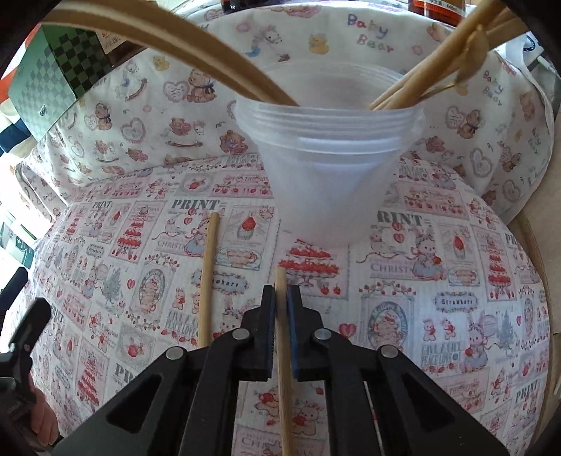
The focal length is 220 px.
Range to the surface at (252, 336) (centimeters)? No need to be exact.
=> 8 cm
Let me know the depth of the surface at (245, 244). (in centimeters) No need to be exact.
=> 16 cm
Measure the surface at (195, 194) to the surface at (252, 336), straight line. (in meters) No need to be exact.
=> 0.16 m
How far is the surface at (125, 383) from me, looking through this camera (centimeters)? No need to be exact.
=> 11 cm
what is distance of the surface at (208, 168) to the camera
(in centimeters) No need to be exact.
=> 22 cm
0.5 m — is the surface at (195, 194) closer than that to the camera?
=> yes
